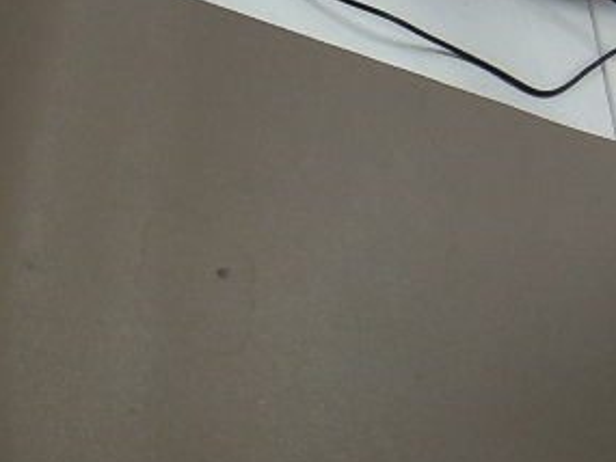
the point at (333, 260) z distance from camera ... 13.2 inches
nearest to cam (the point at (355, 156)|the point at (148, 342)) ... the point at (148, 342)
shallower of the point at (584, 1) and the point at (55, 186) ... the point at (55, 186)
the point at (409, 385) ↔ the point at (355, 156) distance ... 3.5 inches
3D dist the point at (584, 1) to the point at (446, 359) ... 17.1 inches
